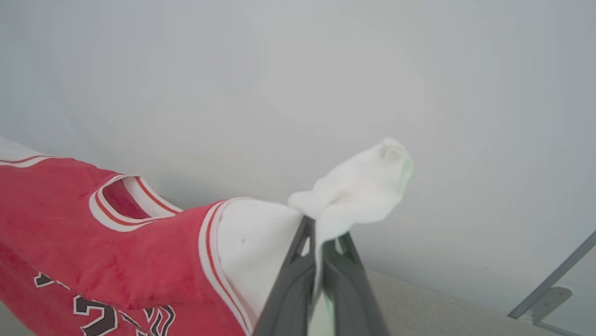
depth to point x=489, y=270 (millimetres) ... 530
measured distance point x=263, y=54 to point x=17, y=132 (millimetres) ... 867
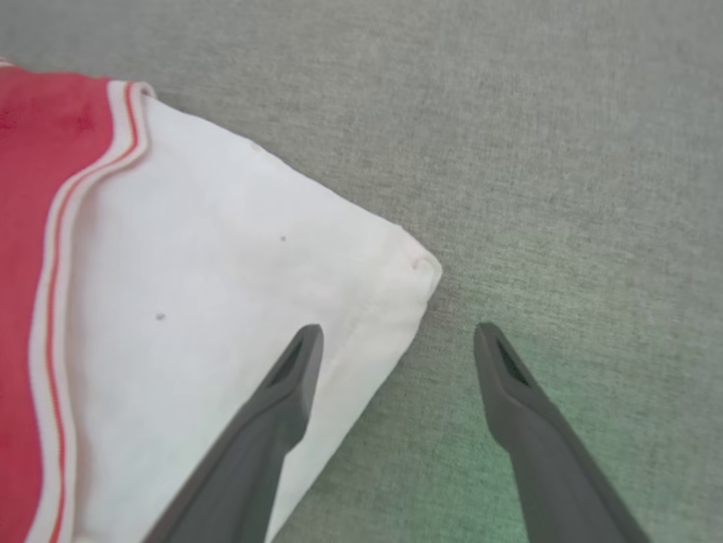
depth to point x=300, y=179 (millimetres) ... 127
measured distance point x=141, y=33 to point x=709, y=436 (millimetres) ... 265
